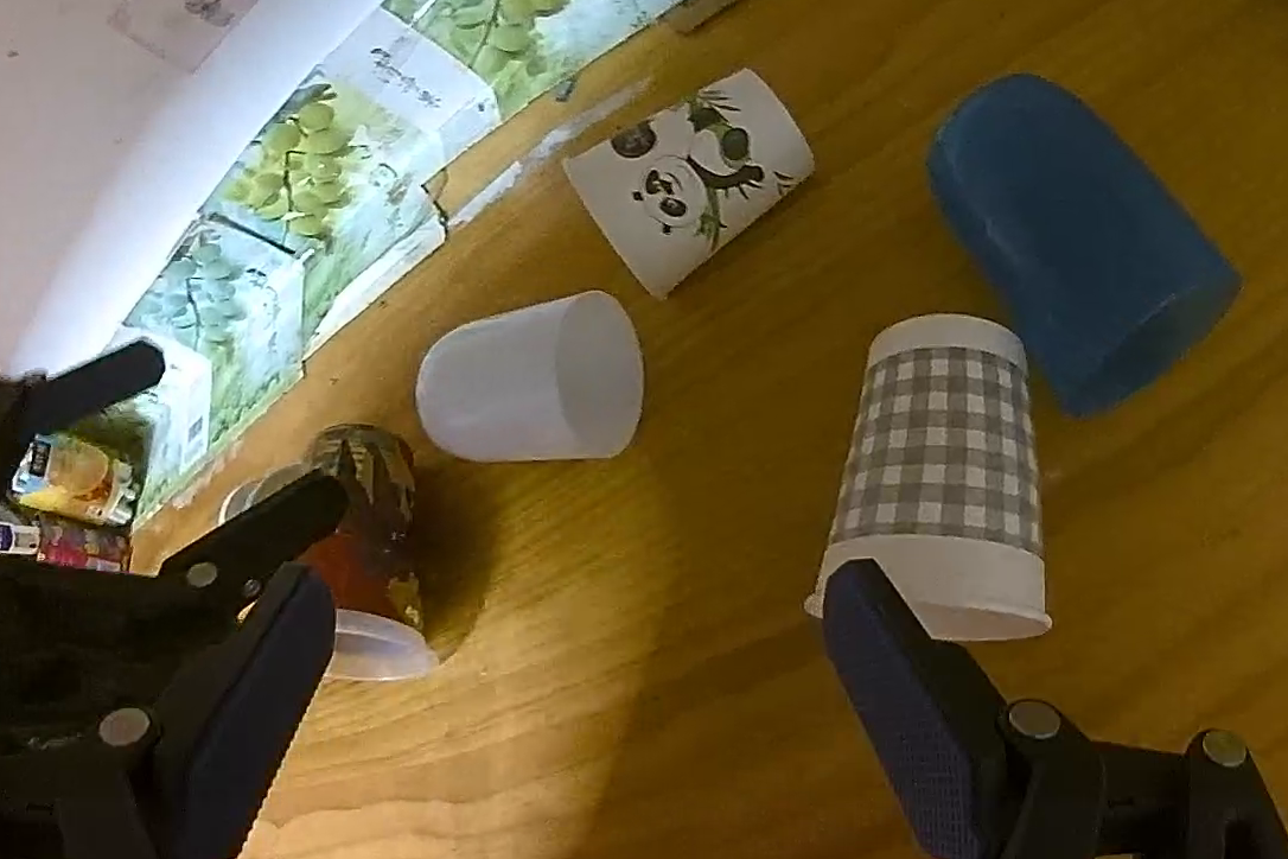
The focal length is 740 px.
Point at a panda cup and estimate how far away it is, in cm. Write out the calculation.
Pixel: (690, 178)
Edges: (654, 114), (739, 235)
Size in the image = sqrt((739 - 654)^2 + (235 - 114)^2) = 148 px
Real size ≈ 5.8 cm
Distance from the camera = focal length * real size / size in the image = 740 * 5.8 / 148 = 29.0 cm
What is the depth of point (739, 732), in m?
0.24
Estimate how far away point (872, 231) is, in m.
0.27
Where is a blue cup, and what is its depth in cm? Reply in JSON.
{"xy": [1076, 237], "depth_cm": 16.8}
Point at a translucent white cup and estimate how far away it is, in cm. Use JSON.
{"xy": [530, 374], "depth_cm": 28.2}
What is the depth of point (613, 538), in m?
0.30
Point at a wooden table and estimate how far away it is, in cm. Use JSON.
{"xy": [690, 783], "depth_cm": 24.0}
